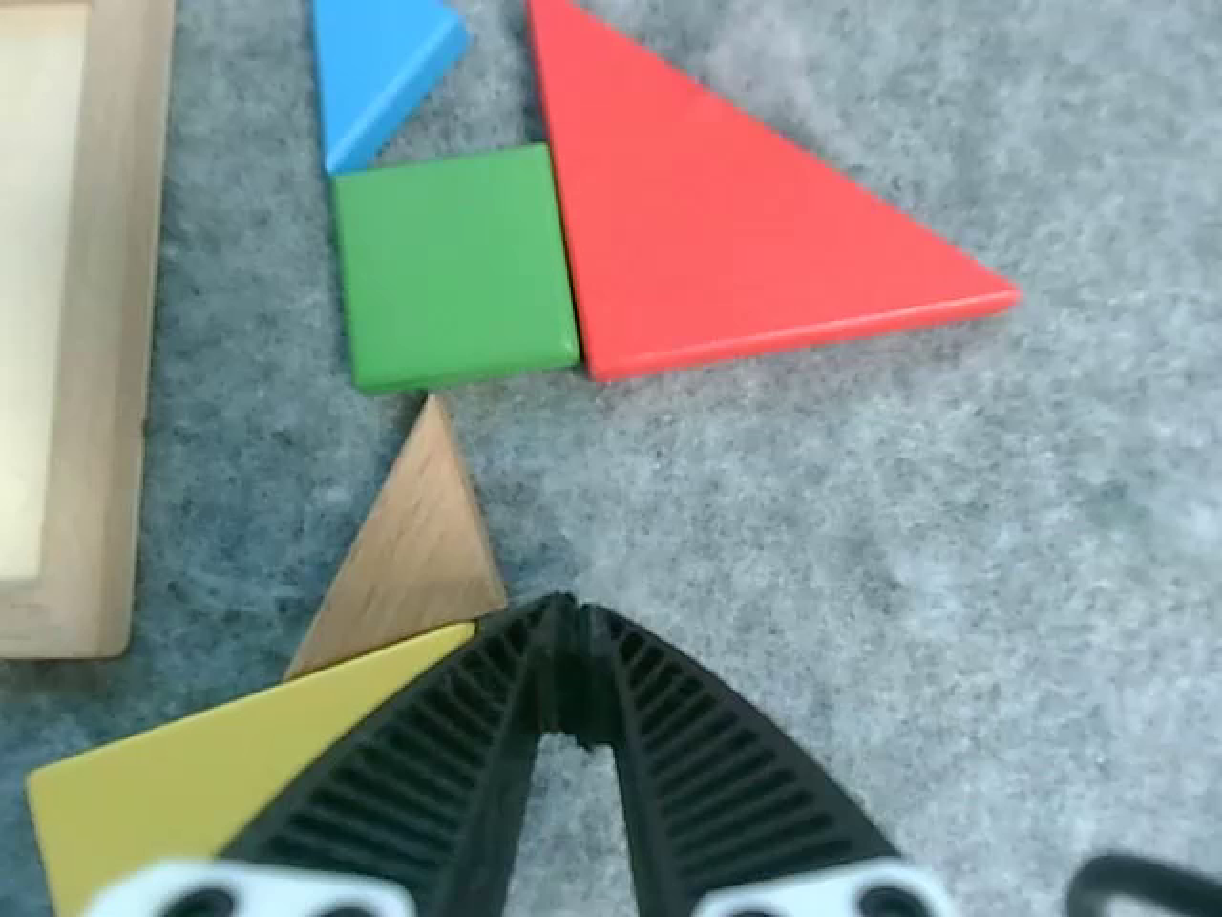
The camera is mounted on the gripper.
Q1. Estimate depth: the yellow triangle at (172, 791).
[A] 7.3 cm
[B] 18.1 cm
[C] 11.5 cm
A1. [C]

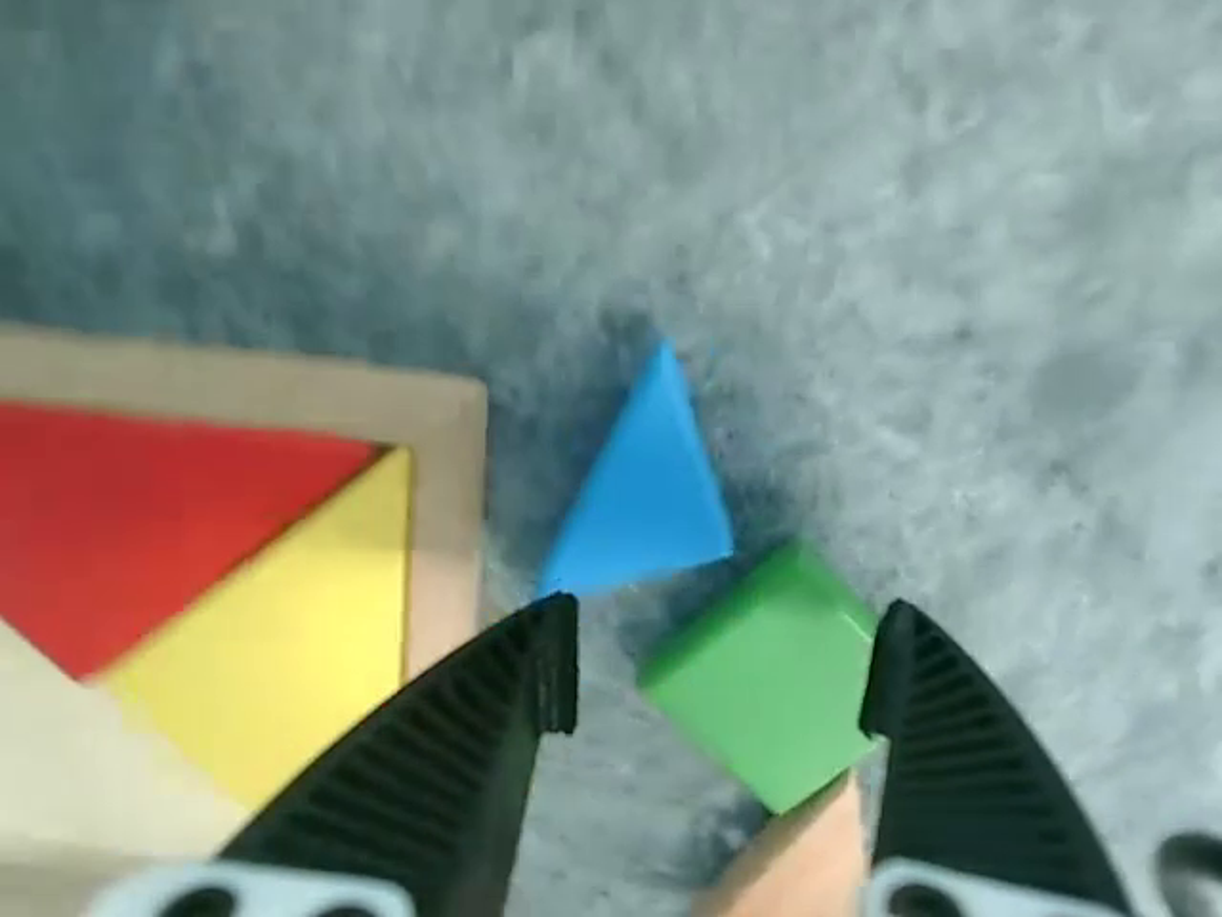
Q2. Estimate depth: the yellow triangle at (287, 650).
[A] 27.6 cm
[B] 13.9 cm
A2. [B]

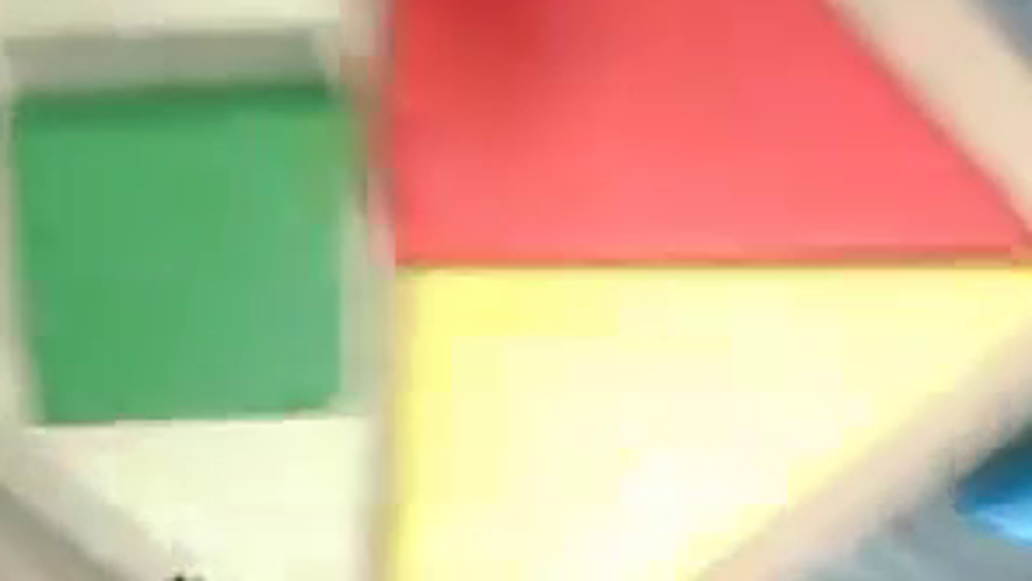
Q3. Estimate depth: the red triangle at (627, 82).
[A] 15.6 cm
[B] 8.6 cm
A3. [A]

